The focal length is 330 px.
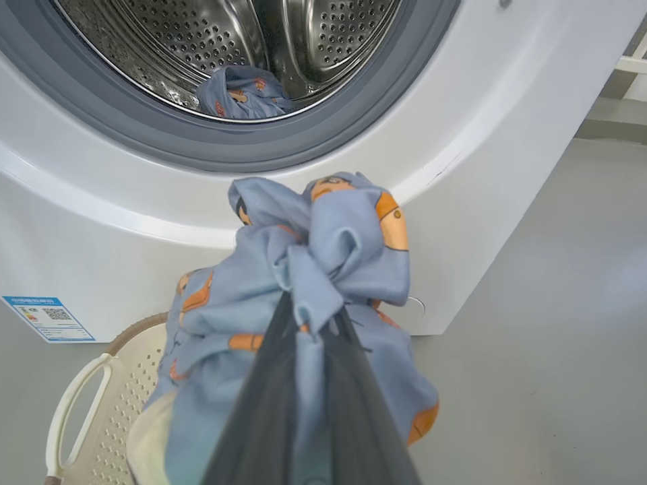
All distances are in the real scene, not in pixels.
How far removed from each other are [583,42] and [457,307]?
32.2 centimetres

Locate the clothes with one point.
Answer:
(327, 242)

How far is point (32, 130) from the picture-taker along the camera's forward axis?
233mm

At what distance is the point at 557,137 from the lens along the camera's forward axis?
0.850 feet

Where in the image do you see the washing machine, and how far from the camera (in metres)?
(495, 135), 0.253 metres

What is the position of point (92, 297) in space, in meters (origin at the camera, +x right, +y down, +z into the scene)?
(-0.252, 0.060, 0.355)

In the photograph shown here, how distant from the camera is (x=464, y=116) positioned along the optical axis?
254 mm

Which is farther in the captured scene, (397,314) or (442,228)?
(397,314)

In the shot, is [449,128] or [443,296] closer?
[449,128]

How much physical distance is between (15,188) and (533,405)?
2.014 feet

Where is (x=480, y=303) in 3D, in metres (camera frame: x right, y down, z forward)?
(0.261, 0.101, 0.549)

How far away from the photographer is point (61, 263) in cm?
31.2

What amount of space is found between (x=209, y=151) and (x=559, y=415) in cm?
52.9

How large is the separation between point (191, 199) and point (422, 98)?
211mm

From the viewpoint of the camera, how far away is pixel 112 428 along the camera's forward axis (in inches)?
12.46

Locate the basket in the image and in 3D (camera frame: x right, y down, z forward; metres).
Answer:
(117, 384), at (-0.205, 0.143, 0.326)

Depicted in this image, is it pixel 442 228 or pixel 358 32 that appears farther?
pixel 358 32

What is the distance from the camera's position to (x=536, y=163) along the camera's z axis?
0.276 meters

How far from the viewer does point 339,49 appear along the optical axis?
511 millimetres

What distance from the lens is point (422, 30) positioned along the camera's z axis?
0.691ft
